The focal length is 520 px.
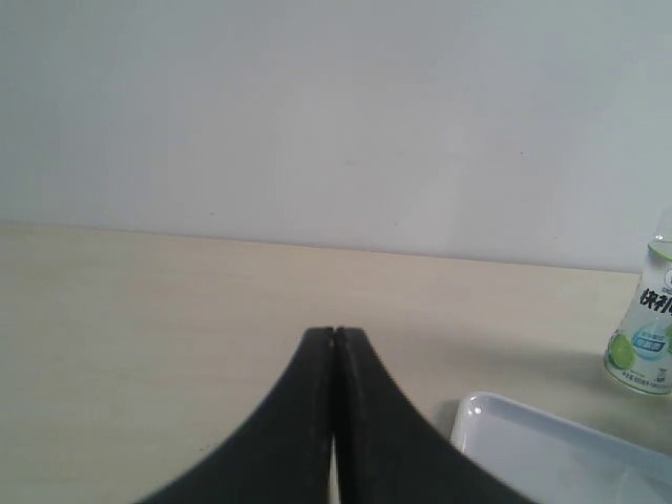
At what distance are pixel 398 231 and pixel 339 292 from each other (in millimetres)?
162

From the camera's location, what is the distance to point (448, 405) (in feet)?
1.47

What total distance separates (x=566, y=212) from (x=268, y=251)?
424 millimetres

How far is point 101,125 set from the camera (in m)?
0.61

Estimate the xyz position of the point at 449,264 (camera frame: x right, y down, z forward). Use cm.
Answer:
(16.4, 5.0, 72.8)

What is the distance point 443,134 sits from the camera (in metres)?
0.66

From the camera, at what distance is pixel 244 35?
58.0 cm

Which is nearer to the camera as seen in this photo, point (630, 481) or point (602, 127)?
point (630, 481)

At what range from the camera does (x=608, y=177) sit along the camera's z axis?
0.72 meters

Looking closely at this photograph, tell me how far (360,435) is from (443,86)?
2.002ft

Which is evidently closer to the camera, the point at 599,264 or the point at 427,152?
the point at 427,152

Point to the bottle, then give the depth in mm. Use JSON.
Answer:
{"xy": [643, 336], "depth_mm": 481}

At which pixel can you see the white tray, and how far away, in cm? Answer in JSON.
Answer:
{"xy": [546, 453], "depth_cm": 40.7}

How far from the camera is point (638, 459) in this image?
41.5 cm

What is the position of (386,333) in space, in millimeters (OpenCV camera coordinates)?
(55, 109, 540)

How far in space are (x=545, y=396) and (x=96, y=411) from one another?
0.38 meters

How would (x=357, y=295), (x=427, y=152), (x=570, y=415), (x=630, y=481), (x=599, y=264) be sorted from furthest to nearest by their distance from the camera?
(x=599, y=264)
(x=427, y=152)
(x=357, y=295)
(x=570, y=415)
(x=630, y=481)

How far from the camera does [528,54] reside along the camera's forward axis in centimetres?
62.8

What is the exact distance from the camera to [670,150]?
71.0cm
